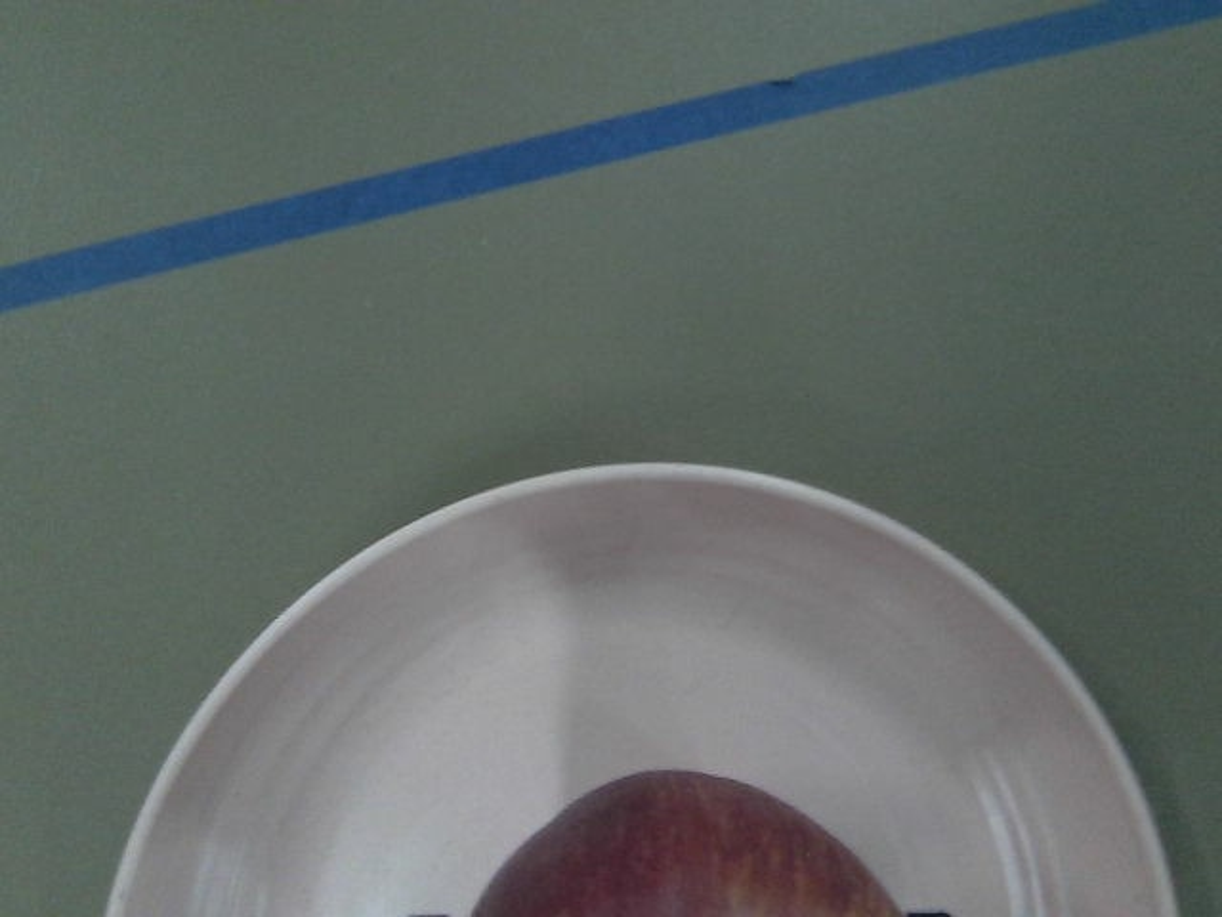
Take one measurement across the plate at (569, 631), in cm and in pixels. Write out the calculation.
Real size ≈ 16.3 cm
Edges: (214, 690), (1083, 690)
Apparent size = 1083 − 214 = 869 px
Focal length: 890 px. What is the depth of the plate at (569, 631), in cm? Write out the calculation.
Distance = focal length × real size / apparent size = 890 × 16.3 / 869 = 16.7 cm
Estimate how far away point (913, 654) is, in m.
0.18
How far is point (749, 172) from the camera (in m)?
0.20
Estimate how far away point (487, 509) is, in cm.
16.9
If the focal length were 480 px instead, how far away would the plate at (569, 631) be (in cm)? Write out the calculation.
Distance = focal length × real size / apparent size = 480 × 16.3 / 869 = 9.0 cm
